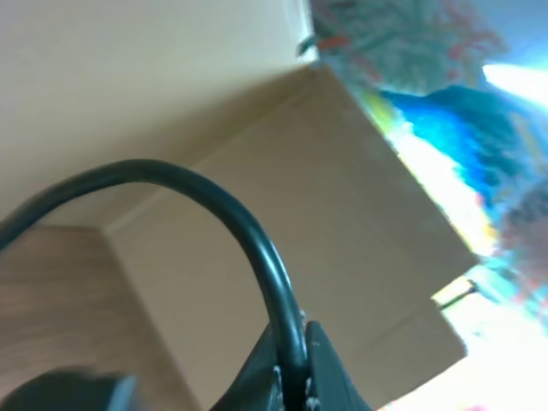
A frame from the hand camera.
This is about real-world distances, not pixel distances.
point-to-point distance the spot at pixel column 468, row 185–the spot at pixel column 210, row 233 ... 173cm.
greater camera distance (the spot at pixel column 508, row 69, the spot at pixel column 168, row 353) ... The spot at pixel column 508, row 69.
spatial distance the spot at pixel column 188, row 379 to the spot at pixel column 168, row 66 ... 77cm.
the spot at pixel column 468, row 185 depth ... 209cm.
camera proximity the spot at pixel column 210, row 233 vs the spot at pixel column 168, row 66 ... The spot at pixel column 168, row 66.
